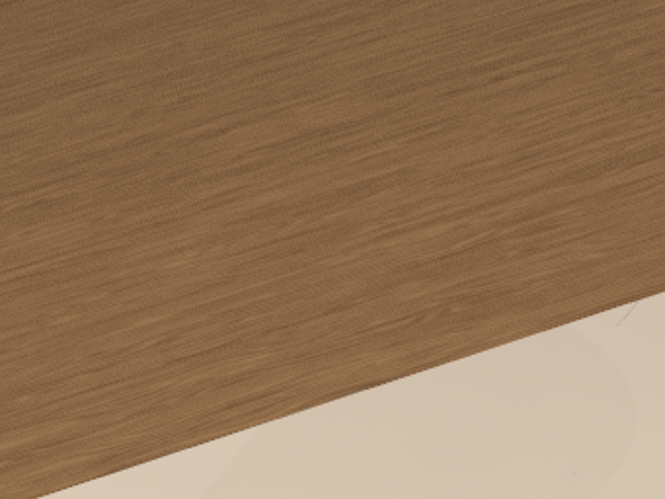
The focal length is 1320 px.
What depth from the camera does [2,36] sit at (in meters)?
2.77

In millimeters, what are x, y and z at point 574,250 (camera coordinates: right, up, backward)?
(341, -3, -1935)

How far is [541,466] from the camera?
12.83 inches

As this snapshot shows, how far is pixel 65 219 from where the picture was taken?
2157 millimetres

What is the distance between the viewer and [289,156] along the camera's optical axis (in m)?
2.23

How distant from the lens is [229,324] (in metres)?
1.88

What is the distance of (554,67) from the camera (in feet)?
7.76

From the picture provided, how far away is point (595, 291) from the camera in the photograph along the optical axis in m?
1.85

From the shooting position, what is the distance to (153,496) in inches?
13.00

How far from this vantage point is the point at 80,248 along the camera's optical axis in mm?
2082
